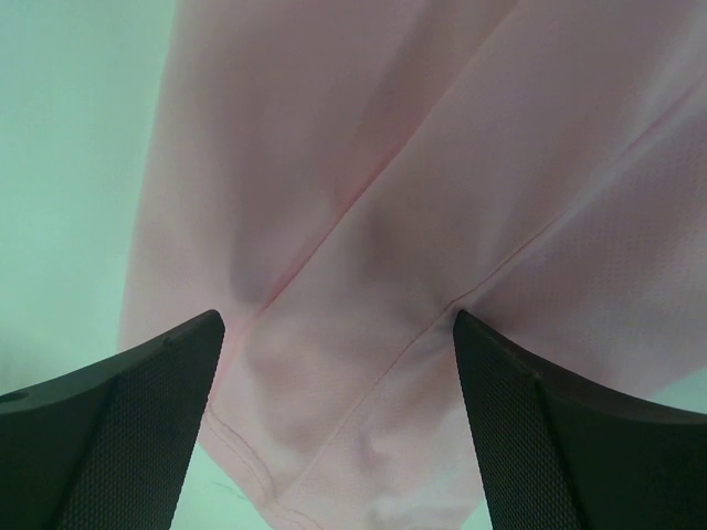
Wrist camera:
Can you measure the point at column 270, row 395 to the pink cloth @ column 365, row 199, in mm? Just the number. 93
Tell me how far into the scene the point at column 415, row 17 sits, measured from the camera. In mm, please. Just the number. 102
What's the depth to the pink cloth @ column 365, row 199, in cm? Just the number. 13.1
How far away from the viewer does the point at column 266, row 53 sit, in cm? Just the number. 11.3
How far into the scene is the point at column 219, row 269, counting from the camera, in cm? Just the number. 15.7
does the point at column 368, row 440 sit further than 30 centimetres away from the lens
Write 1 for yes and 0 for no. 0
